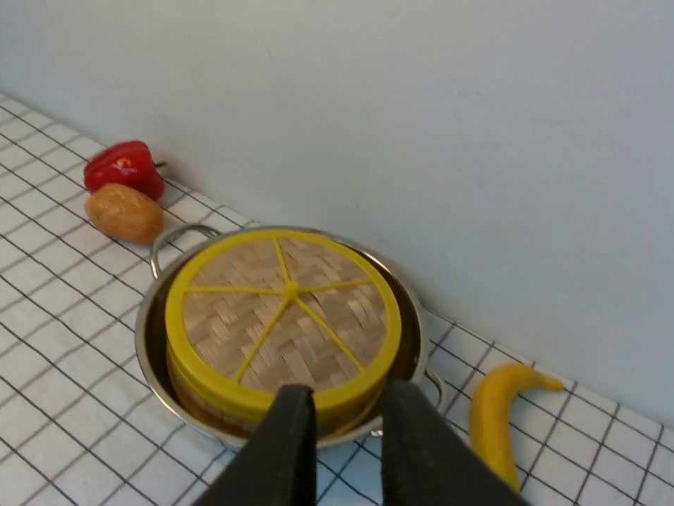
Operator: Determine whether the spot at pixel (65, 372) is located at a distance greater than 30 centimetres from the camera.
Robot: yes
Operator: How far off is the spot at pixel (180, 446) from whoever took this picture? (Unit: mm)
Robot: around 578 millimetres
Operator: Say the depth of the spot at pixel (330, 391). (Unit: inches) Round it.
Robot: around 21 inches
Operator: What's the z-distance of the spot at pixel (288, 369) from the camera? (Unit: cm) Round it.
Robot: around 54 centimetres
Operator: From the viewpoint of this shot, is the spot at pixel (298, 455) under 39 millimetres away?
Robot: no
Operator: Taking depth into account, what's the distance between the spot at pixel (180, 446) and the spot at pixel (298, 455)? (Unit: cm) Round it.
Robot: around 53 centimetres
